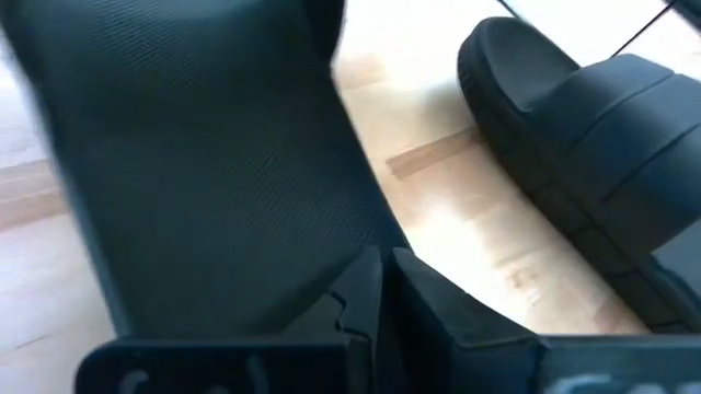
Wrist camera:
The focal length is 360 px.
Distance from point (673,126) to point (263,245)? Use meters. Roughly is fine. about 0.17 m
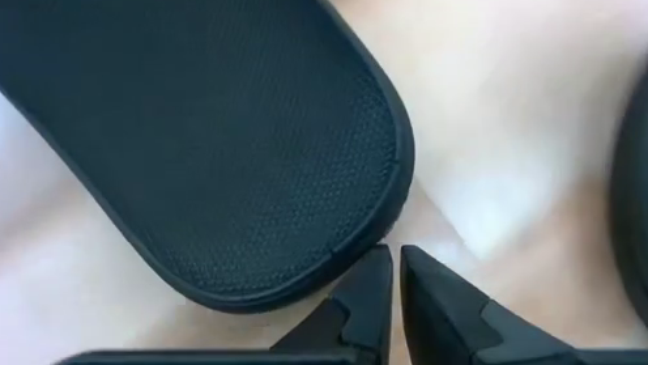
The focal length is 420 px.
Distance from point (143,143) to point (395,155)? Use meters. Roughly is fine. about 0.07 m
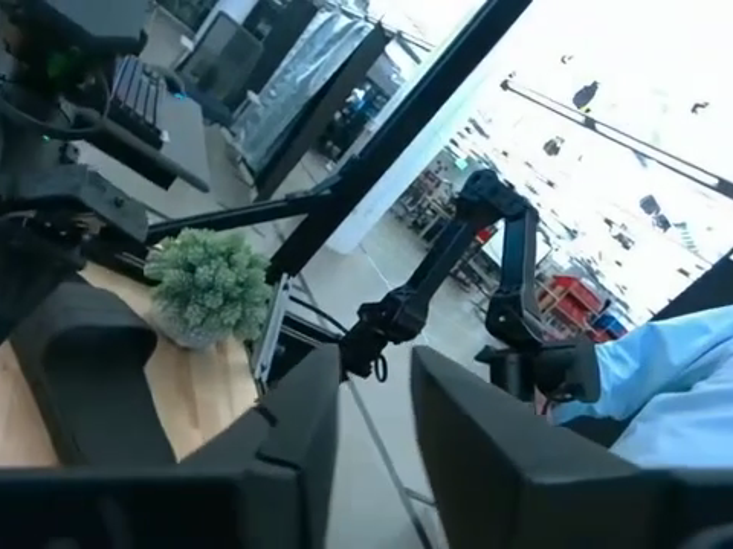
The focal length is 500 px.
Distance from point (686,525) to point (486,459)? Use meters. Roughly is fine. about 0.03 m
